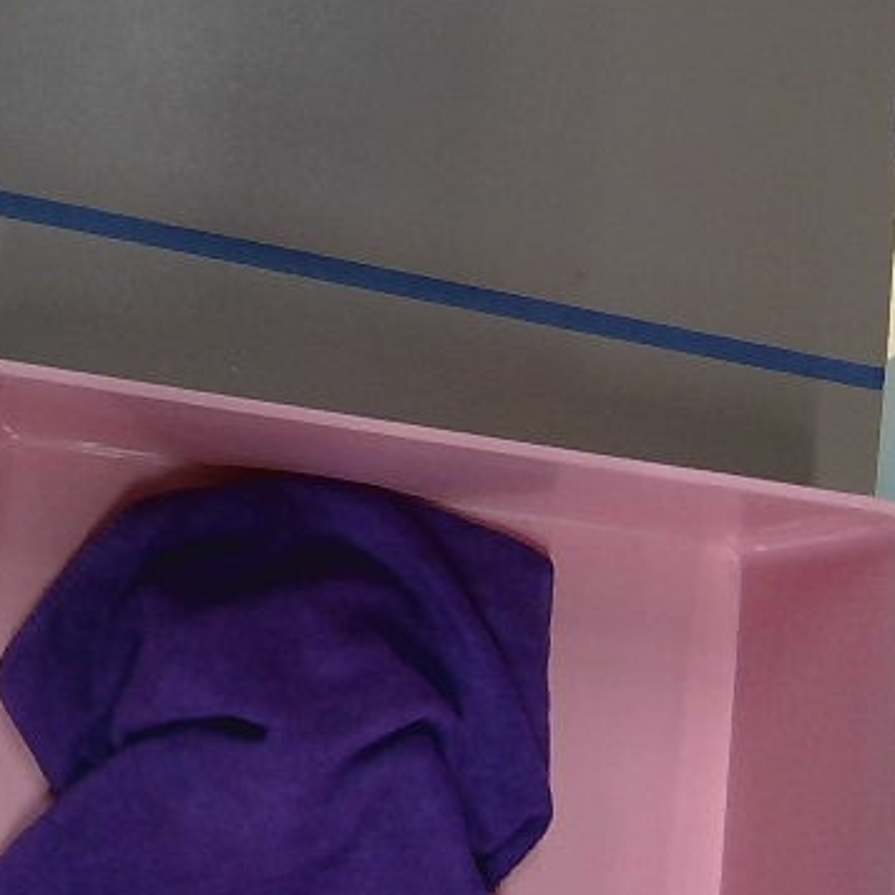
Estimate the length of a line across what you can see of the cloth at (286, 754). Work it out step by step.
True size ≈ 18.4 cm
Endpoints: (33, 754), (546, 754)
Apparent size = 546 - 33 = 513 px
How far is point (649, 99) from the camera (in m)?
0.498
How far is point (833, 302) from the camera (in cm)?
49.8
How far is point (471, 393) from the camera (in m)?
0.467
